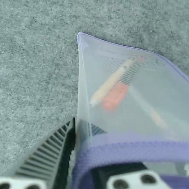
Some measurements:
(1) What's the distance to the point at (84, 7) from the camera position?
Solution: 265 mm from the camera.
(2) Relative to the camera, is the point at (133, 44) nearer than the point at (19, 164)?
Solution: No.
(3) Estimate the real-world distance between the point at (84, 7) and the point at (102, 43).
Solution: Estimated: 62 mm.
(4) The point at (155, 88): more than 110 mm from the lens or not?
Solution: Yes.
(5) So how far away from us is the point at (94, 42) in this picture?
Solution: 261 mm or so.
